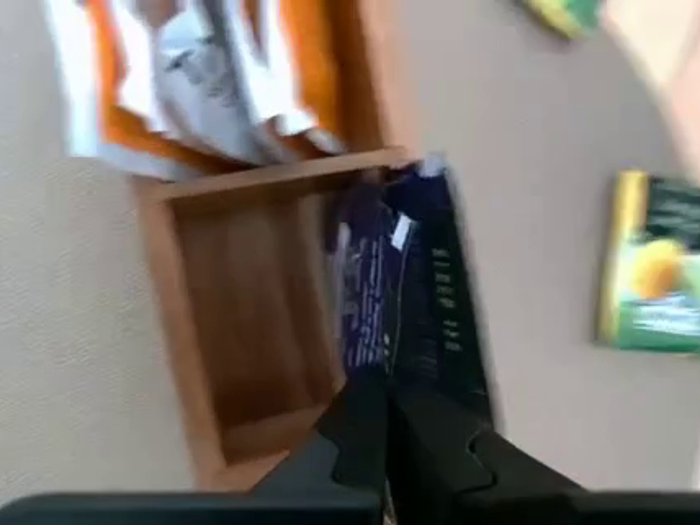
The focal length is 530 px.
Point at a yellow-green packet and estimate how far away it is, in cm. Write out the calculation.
Location: (679, 221)
Edge pixels: (662, 350), (685, 181)
Apparent span = sqrt((685 - 662)**2 + (350 - 181)**2) = 171 px
Actual span ~ 7.3 cm
Depth = focal length * actual span / apparent span = 530 * 7.3 / 171 = 22.6 cm
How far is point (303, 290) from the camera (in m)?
0.185
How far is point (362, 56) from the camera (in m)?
0.145
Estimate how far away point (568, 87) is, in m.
0.216
